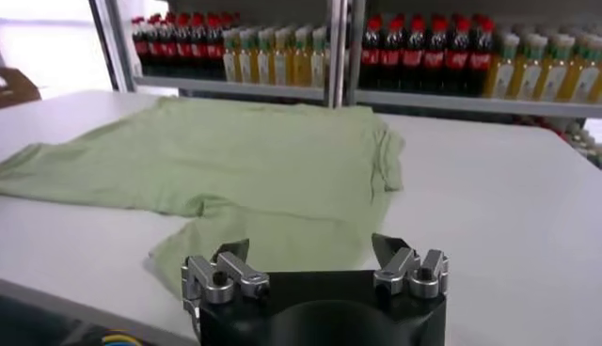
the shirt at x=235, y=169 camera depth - 475 mm.
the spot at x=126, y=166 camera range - 474 mm.
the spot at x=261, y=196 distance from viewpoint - 410 mm.
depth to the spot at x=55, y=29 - 2219 mm.
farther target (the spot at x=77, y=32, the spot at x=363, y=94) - The spot at x=77, y=32.
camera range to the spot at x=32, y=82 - 2492 mm.
